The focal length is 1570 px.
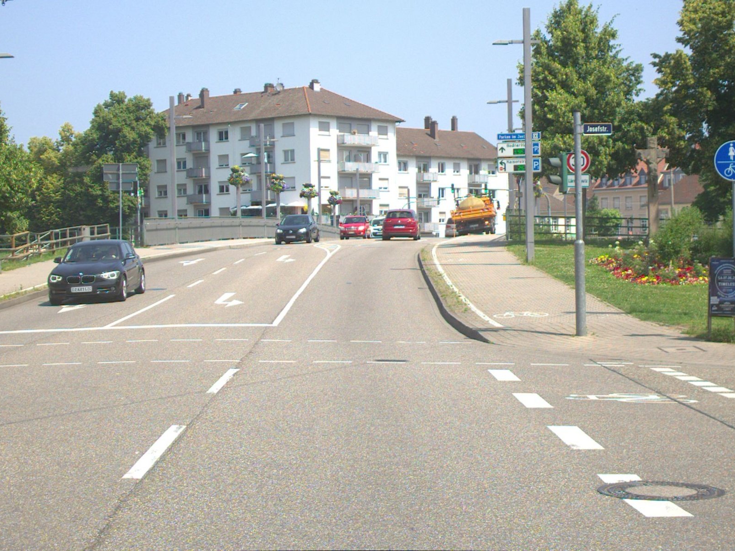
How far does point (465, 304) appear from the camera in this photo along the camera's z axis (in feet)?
108

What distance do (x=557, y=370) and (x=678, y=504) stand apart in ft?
34.2

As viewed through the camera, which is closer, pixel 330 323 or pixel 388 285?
pixel 330 323

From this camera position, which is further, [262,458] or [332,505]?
[262,458]

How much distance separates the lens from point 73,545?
8301mm

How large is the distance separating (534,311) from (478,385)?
12496 mm

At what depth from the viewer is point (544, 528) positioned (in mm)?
8849

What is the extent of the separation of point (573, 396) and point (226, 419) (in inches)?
161

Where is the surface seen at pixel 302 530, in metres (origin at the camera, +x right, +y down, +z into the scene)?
(-0.36, 1.40, 8.70)

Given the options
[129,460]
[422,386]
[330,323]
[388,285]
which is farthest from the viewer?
[388,285]

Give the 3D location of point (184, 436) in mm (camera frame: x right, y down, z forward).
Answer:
(-1507, 1317, 12948)

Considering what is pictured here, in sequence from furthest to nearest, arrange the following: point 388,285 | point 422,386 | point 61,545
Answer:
point 388,285
point 422,386
point 61,545

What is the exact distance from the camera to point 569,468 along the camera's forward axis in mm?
11154

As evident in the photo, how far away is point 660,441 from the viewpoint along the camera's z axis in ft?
41.8

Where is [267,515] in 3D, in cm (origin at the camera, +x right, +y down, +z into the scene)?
(-58, 139, 918)

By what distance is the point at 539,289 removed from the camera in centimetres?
3626

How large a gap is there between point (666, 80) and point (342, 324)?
103ft

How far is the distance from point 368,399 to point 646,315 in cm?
1262

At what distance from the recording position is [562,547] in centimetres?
819

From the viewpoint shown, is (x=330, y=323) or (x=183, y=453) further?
(x=330, y=323)

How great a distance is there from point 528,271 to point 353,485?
3358cm

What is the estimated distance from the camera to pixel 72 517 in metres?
9.18

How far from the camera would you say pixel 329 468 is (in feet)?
36.3
